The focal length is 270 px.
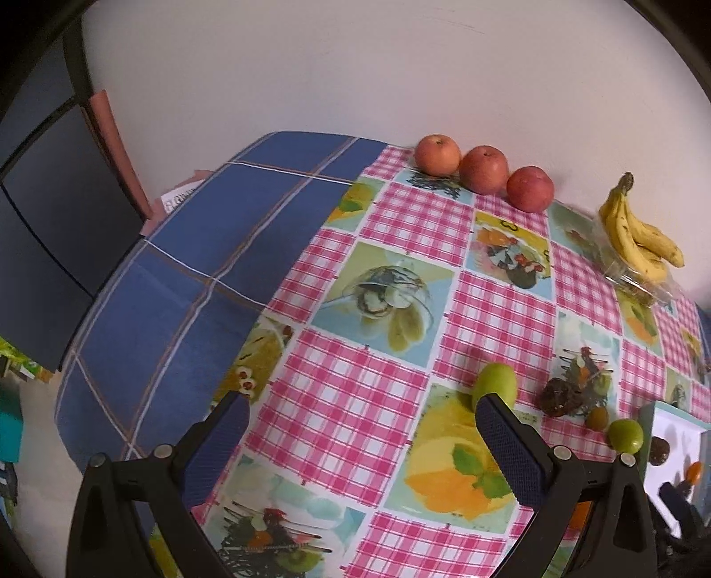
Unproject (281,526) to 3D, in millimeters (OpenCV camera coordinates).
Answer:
(-64, 173, 165)

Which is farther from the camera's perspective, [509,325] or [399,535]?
[509,325]

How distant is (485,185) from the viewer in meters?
0.34

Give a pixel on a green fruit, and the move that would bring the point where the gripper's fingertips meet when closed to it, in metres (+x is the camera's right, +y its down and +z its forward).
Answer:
(494,385), offset (0.106, 0.022, 0.061)

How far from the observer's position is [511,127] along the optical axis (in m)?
0.32

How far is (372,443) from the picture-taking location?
20.4 centimetres

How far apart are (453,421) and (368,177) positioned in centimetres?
34.0

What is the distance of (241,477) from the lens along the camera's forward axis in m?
0.18

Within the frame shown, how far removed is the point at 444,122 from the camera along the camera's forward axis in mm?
367

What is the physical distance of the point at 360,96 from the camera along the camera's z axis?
0.38m

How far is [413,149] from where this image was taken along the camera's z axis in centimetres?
42.7

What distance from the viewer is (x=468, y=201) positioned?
1.149 feet

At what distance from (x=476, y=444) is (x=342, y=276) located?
0.21 meters

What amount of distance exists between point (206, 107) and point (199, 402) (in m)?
0.72

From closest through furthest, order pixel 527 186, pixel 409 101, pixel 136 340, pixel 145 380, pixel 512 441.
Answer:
pixel 512 441, pixel 145 380, pixel 136 340, pixel 527 186, pixel 409 101

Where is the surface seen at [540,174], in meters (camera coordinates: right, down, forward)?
(0.270, -0.207, 0.303)

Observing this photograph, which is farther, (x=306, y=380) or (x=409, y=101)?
(x=409, y=101)

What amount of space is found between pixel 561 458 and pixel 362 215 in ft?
1.06
